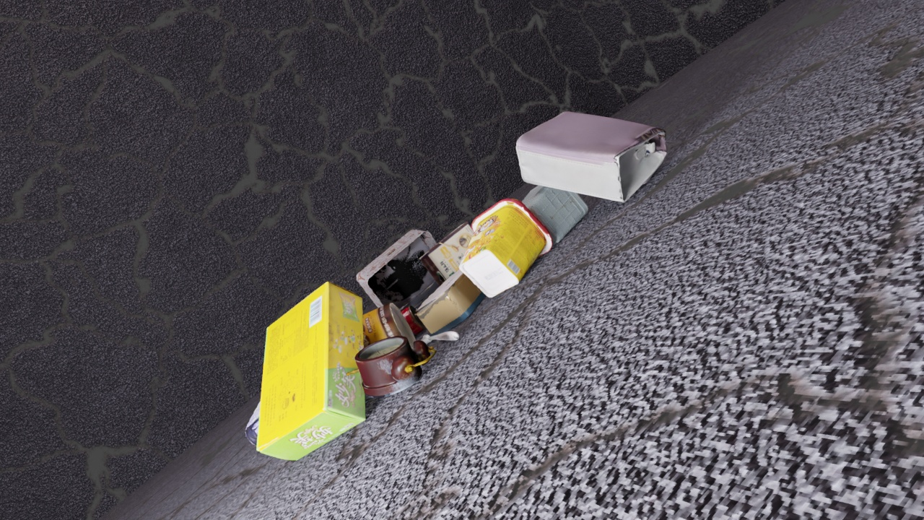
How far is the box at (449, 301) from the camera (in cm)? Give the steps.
Opposite edges: (426, 328), (473, 284)
Actual size ≈ 11.0 cm
Size in pixels = √((473 - 426)² + (328 - 284)²) = 64 px
Focal length ≈ 660 px
Distance = focal length × actual size / size in pixels = 660 × 11.0 / 64 = 113.4 cm
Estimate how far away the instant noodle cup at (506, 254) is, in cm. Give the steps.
Opposite edges: (533, 214), (469, 278)
Actual size ≈ 14.5 cm
Size in pixels = √((533 - 469)² + (278 - 214)²) = 91 px
Distance = focal length × actual size / size in pixels = 660 × 14.5 / 91 = 105.2 cm
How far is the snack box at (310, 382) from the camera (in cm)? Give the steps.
Opposite edges: (321, 285), (308, 454)
Actual size ≈ 24.4 cm
Size in pixels = √((321 - 308)² + (454 - 285)²) = 169 px
Distance = focal length × actual size / size in pixels = 660 × 24.4 / 169 = 95.3 cm
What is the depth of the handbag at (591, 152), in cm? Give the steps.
Opposite edges: (518, 138), (658, 168)
Actual size ≈ 23.1 cm
Size in pixels = √((658 - 518)² + (168 - 138)²) = 143 px
Distance = focal length × actual size / size in pixels = 660 × 23.1 / 143 = 106.6 cm
